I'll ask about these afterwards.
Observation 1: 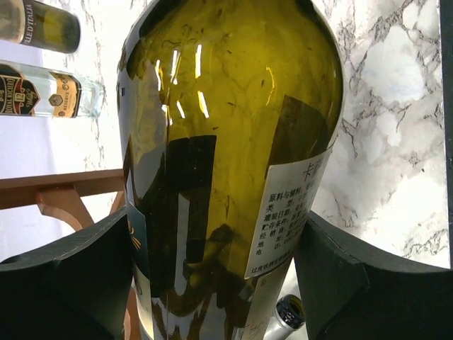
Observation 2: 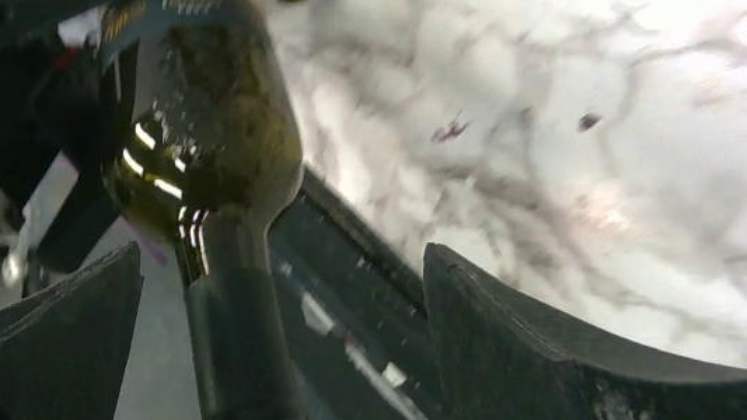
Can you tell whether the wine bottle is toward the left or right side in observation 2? left
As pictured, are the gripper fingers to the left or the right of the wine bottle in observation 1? right
